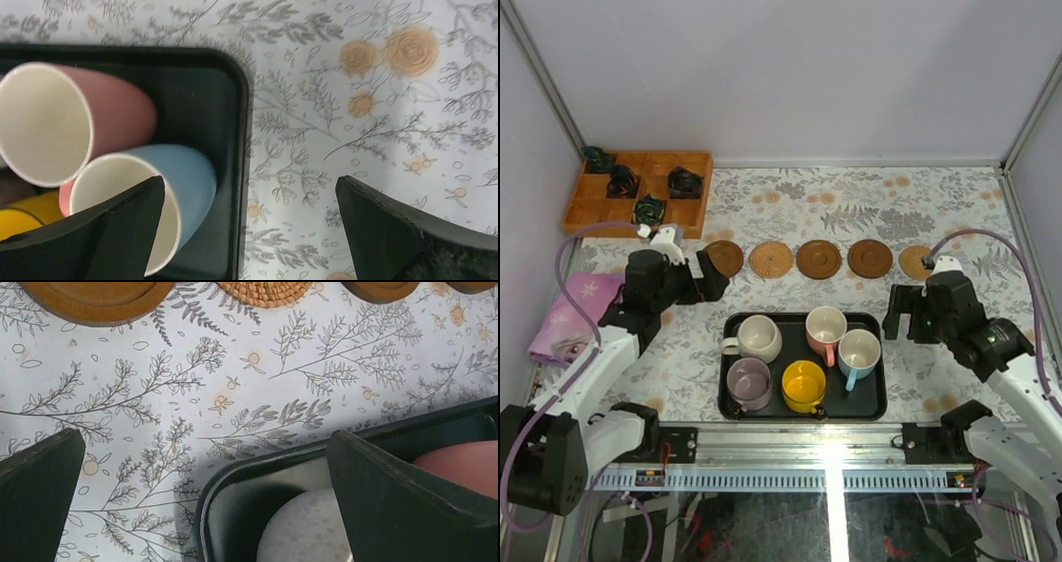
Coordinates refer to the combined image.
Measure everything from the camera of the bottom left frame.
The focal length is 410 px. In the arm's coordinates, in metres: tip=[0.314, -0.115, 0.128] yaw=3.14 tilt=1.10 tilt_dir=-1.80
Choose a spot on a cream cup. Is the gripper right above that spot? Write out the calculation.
Cream cup: pixel (307, 560)
Spot straight below the gripper: (131, 447)
Offset right in the picture ≈ 0.081 m
Offset up in the picture ≈ -0.060 m
Picture right, in the arm's axes = (cos(yaw), sin(yaw)) = (cos(3.14), sin(3.14)) = (-1.000, 0.002)
Picture up, in the arm's axes = (-sin(yaw), cos(yaw)) = (-0.002, -1.000)
Move = offset right × picture right + offset up × picture up = 0.081 × (-1.000, 0.002) + (-0.060) × (-0.002, -1.000) = (-0.081, 0.060) m
Target = tip + move = (0.314, -0.115) + (-0.081, 0.060) = (0.233, -0.055) m
Length of the move = √((-0.081)² + 0.060²) = 0.101 m
Lined up (within 0.02 m)? 0.101 ≥ 0.02, so no
